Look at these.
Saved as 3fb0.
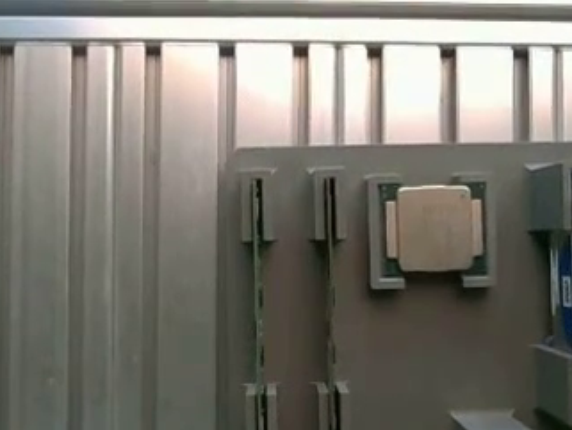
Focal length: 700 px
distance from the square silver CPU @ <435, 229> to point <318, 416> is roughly 11 cm
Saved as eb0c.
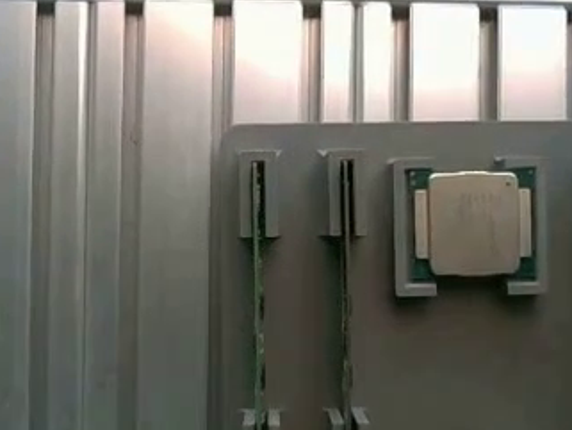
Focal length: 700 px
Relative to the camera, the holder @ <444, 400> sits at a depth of 30 cm.
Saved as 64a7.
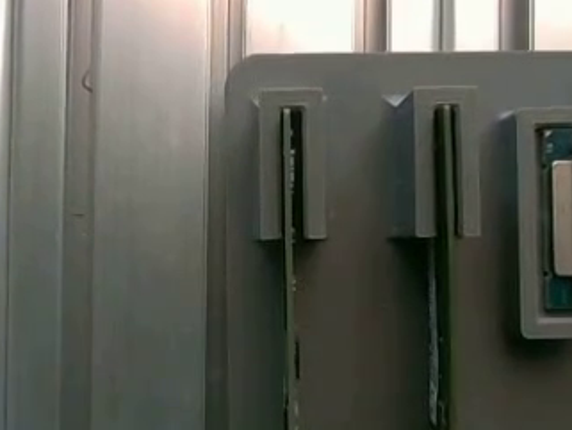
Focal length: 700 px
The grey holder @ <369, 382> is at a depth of 18 cm.
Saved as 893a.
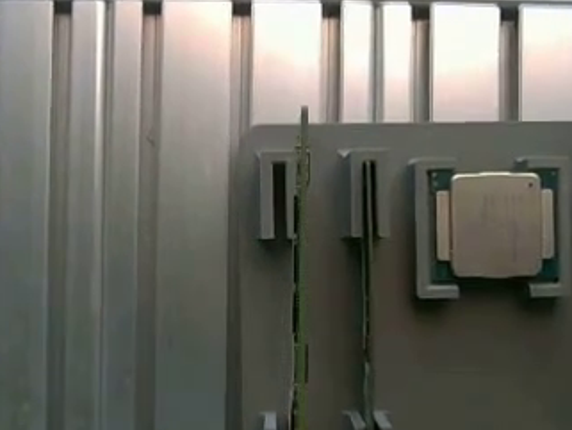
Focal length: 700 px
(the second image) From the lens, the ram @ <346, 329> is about 30 cm away.
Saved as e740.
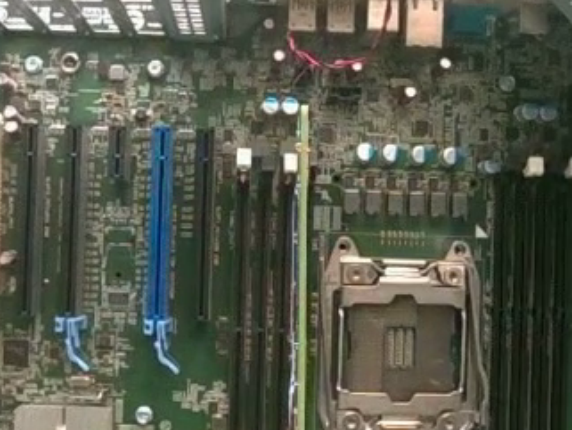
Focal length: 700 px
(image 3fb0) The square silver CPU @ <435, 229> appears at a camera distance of 36 cm.
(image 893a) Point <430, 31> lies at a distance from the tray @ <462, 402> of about 16 cm.
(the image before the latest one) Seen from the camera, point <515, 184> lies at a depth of 29 cm.
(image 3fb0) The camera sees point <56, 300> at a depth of 37 cm.
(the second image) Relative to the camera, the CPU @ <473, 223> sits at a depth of 29 cm.
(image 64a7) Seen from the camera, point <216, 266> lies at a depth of 19 cm.
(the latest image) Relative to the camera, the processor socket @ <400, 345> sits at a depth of 33 cm.
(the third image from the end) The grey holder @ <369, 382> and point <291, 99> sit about 8 cm from each other.
